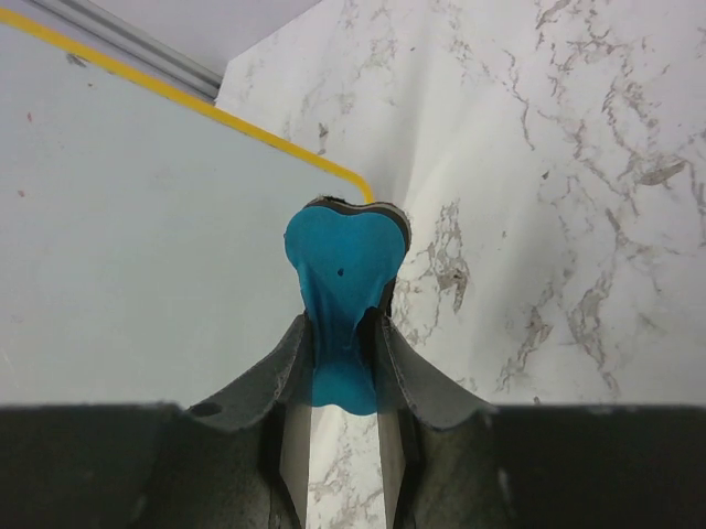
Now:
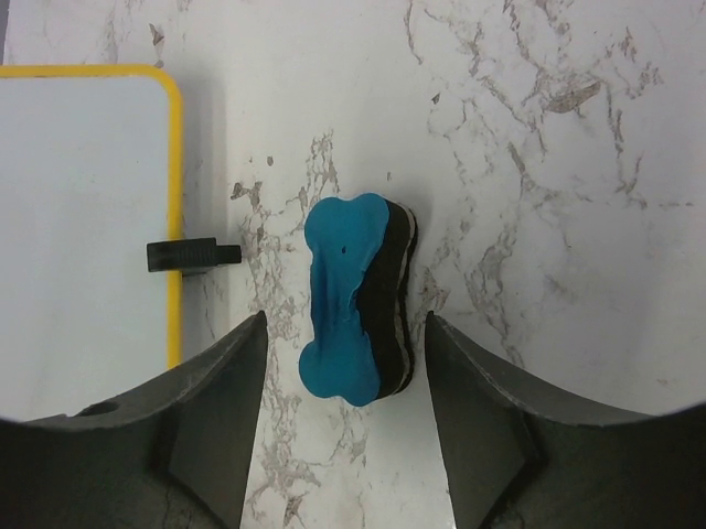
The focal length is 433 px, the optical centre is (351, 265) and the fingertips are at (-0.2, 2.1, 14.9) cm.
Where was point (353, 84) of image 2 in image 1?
[478, 165]
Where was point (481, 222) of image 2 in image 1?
[581, 270]
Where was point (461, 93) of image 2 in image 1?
[566, 171]
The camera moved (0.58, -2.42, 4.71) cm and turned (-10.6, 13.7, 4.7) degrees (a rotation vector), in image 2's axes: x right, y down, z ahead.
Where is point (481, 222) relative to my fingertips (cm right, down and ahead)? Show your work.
Same point in image 1: (581, 270)
Lens distortion: small
Without the rotation = (581, 270) rotated by (10.6, -13.7, -4.7) degrees = (460, 178)
Shift in y = 178 − 222 = -44 px
Pixels from centre = 178 − 265 = -87 px
Depth = (focal length × move down − pixels from centre × move ahead) / shift = (433 × (-2.42) − (-87) × 4.71) / (-44) = (-1047.86 − (-409.77)) / (-44) = -638.09 / (-44) = 14.5 cm
Right of the camera = (x − centre x) × depth / focal length = (481 − 351) × 14.5 / 433 = 4.4 cm
Down from the camera = (y − centre y) × depth / focal length = (222 − 265) × 14.5 / 433 = -1.4 cm
From the fingertips = (right, down, depth) − fingertips = (4.4, -1.4, 14.5) − (-0.2, 2.1, 14.9) = (4.6, -3.5, -0.4) cm
Would closing now pinch that exact spot? no
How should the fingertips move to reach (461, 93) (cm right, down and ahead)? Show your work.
Same point in image 1: (566, 171)
Lens distortion: small, but there's too little parallax to triangulate reliably
Depth ≈ 15.4 cm
Right of the camera = (x − centre x) × depth / focal length = (461 − 351) × 15.4 / 433 = 3.9 cm
Down from the camera = (y − centre y) × depth / focal length = (93 − 265) × 15.4 / 433 = -6.1 cm
From the fingertips = (right, down, depth) − fingertips = (3.9, -6.1, 15.4) − (-0.2, 2.1, 14.9) = (4.1, -8.2, 0.5) cm
Would closing now pinch that exact spot? no
